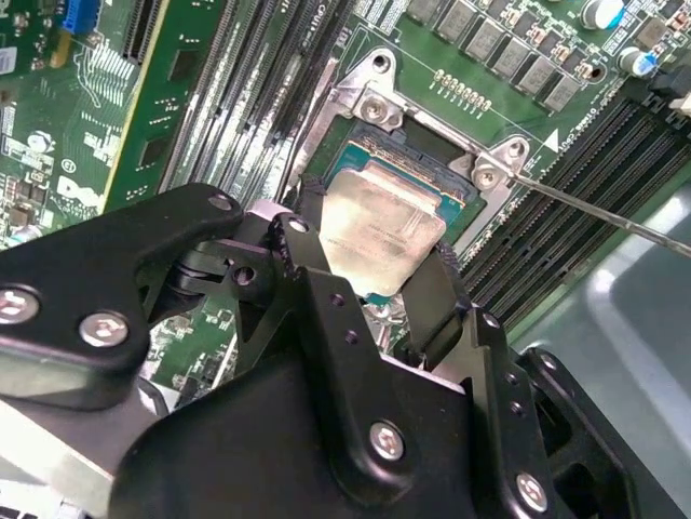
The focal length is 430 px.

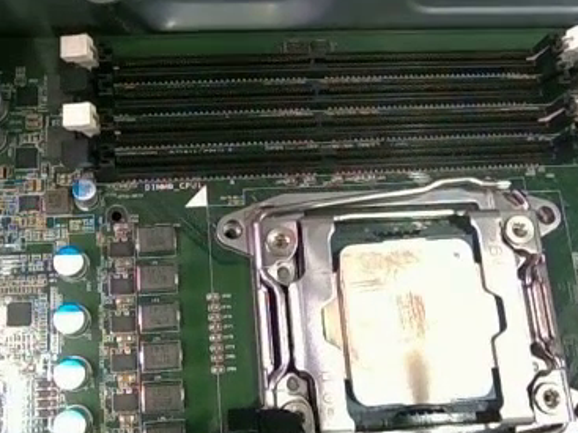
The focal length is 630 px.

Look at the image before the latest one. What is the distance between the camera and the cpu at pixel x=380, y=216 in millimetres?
roughly 141 mm
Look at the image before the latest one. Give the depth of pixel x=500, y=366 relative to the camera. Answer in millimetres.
roughly 97 mm
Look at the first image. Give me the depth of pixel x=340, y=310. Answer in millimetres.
roughly 83 mm
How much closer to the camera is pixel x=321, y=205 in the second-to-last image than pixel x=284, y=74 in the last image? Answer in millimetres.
57 mm
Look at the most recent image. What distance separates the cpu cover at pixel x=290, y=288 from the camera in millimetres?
roughly 171 mm
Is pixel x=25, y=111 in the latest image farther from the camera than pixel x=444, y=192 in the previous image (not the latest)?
yes
